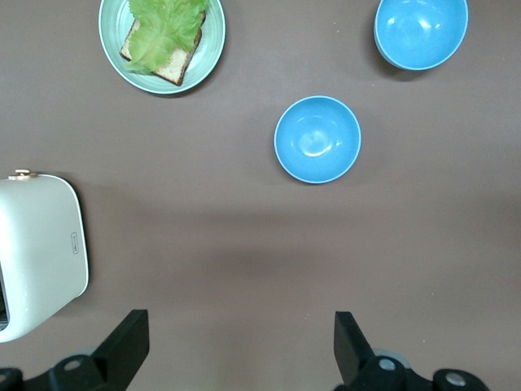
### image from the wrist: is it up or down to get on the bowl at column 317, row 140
Should be up.

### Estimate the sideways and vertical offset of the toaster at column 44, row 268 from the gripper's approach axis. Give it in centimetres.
Shift 31.0cm left and 6.5cm down.

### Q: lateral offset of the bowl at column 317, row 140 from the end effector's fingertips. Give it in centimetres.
Roughly 10.1cm right.

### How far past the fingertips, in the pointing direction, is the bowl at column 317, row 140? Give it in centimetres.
I'd say 37.4cm.

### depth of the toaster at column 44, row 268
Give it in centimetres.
Around 45.7cm.

